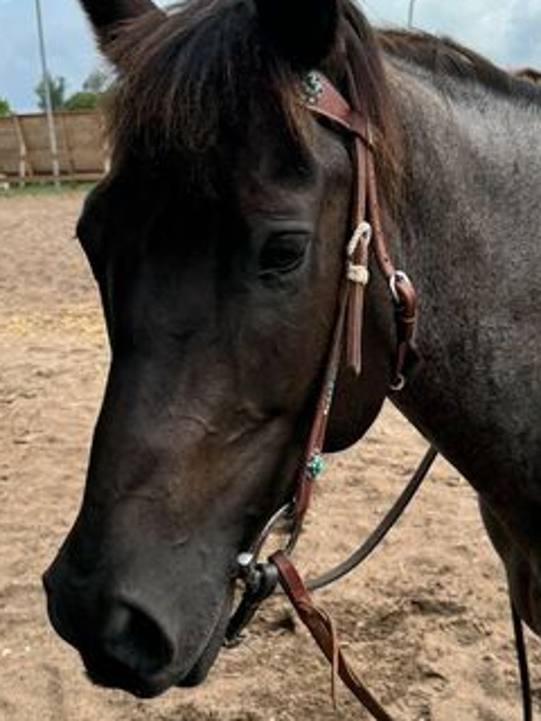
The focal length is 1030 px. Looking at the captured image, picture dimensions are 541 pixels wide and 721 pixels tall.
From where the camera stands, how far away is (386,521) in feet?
9.32

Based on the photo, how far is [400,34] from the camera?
2.24 m

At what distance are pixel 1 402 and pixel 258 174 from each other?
711 centimetres

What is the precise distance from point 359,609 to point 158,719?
1215 mm

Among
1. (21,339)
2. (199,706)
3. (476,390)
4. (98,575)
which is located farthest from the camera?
(21,339)

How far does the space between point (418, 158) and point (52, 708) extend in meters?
2.96

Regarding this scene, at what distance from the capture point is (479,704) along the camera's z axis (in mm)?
4035

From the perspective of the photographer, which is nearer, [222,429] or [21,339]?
[222,429]

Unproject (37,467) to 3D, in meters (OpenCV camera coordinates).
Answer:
(-1.52, 0.70, 6.72)

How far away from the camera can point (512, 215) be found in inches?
83.2

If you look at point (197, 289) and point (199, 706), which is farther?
point (199, 706)

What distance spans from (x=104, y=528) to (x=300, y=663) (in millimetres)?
2916

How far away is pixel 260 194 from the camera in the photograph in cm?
170

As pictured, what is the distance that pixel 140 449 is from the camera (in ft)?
5.60

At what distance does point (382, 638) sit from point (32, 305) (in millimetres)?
9384

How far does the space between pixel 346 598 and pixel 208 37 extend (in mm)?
3656

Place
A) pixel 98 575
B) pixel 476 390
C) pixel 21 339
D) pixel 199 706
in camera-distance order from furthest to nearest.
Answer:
1. pixel 21 339
2. pixel 199 706
3. pixel 476 390
4. pixel 98 575

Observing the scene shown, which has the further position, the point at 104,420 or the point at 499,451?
the point at 499,451

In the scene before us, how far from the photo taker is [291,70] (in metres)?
1.75

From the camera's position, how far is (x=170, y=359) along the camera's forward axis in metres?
1.72

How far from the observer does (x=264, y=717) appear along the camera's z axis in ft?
13.0

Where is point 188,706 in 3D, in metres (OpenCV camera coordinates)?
(-0.33, 1.40, 4.09)

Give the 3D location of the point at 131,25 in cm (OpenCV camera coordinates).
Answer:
(-26, -62, 197)
